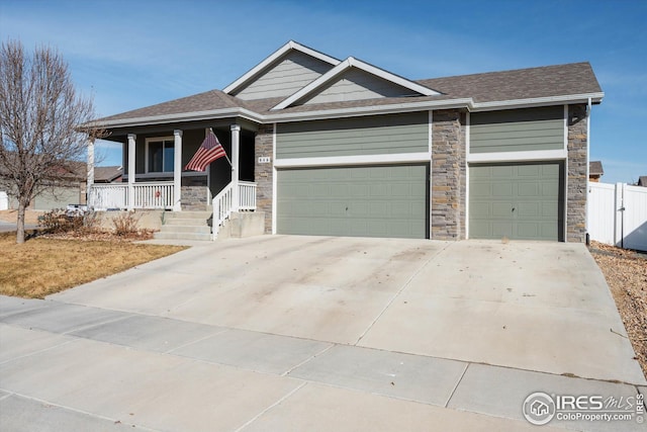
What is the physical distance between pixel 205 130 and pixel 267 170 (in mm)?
3372

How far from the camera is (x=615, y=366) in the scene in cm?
484

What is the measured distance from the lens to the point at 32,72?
1364cm

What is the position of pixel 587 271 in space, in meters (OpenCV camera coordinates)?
(4.90, 1.03, 8.61)

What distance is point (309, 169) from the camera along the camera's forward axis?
1470 cm

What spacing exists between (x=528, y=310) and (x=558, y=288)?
4.31 ft

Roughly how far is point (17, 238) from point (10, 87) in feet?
14.9

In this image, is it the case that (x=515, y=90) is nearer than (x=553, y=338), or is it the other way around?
(x=553, y=338)

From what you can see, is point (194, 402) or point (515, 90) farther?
point (515, 90)

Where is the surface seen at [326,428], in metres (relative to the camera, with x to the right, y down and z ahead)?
(0.02, 1.69, 3.70)

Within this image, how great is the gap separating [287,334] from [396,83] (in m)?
9.88

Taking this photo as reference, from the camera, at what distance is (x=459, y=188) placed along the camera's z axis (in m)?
13.1

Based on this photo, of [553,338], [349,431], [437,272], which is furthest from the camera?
[437,272]

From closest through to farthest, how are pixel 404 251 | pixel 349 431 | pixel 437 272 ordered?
pixel 349 431, pixel 437 272, pixel 404 251

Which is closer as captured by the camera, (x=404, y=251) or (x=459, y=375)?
(x=459, y=375)

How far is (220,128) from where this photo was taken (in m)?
16.5

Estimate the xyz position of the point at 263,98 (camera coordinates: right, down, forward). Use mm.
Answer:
(-2357, -4595, 18203)

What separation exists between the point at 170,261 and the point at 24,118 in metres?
6.99

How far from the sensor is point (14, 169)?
1377 centimetres

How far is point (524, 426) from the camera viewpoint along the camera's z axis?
146 inches

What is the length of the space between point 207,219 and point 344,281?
24.5 feet

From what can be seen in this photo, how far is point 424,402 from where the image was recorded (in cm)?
415

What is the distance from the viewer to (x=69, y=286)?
9.04m
